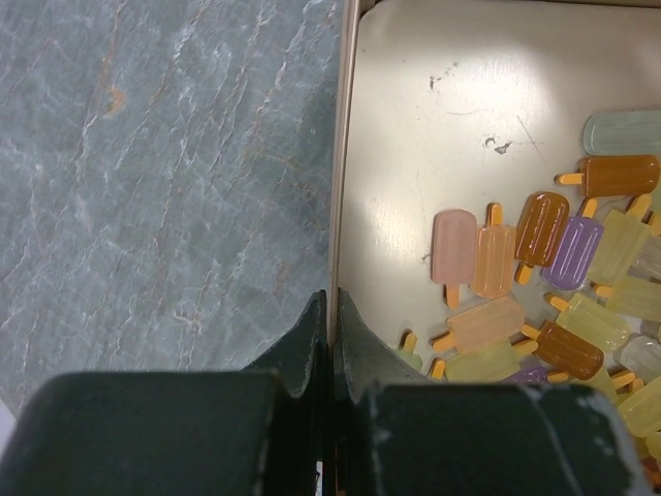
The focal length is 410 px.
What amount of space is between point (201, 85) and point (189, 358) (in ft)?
0.542

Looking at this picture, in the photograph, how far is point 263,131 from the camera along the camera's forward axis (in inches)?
8.50

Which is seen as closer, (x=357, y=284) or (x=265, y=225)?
(x=357, y=284)

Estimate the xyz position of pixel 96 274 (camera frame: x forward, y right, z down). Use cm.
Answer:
(27.1, -16.2, 1.7)

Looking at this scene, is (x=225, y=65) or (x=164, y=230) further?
(x=164, y=230)

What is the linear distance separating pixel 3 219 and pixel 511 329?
1.123 feet

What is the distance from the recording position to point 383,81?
16.0 cm

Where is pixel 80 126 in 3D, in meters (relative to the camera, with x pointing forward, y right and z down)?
(0.254, -0.163, -0.078)

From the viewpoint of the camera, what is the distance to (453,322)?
0.177 m

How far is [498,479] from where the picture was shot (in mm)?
29

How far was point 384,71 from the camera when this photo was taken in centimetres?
15.9

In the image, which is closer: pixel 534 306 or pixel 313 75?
pixel 534 306

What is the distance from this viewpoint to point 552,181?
0.538ft

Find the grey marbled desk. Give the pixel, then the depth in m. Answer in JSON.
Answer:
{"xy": [155, 155], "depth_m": 0.240}

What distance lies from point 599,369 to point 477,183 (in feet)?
0.318

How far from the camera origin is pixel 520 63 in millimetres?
155

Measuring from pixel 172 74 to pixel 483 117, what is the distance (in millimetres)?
172

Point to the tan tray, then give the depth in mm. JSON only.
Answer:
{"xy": [413, 124], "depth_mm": 163}

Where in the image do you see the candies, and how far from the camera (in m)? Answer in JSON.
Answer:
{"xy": [537, 300], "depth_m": 0.173}

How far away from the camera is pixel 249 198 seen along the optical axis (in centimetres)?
22.5
